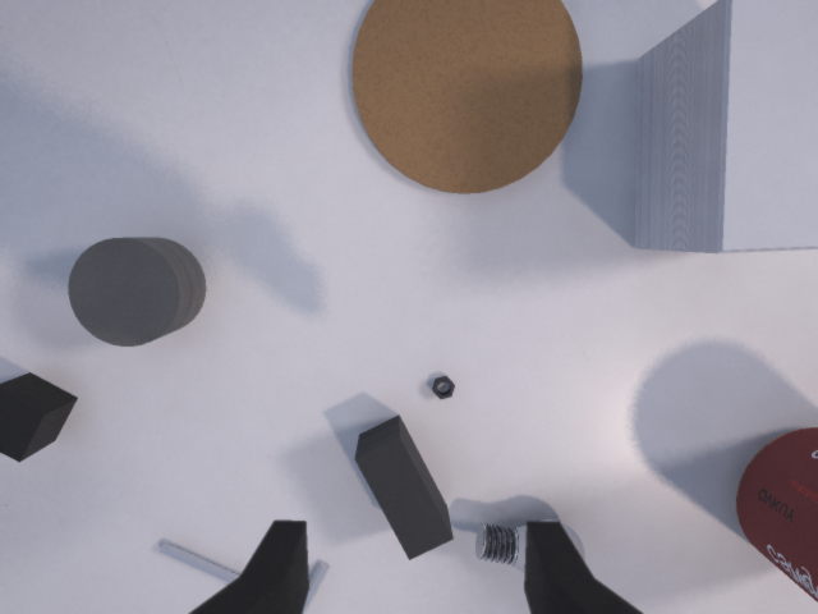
sideways alignment to the cylinder located at 136,289: 5 inches left.
the block located at 730,132 relative to gripper: 4 inches right, then 5 inches up, then 3 inches forward.
end effector tip to the cube located at 31,415 distance: 8 inches.
gripper nearer the coaster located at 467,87 vs the block located at 403,488: The block.
required lateral move for the nut: Right.
hand lateral shift for the hex key: 4 inches left.
TCP correction for the point at 469,380: 1 inch right, then 0 inches up.
wrist image vertical delta from the tool axis to the hex key: 4 inches down.
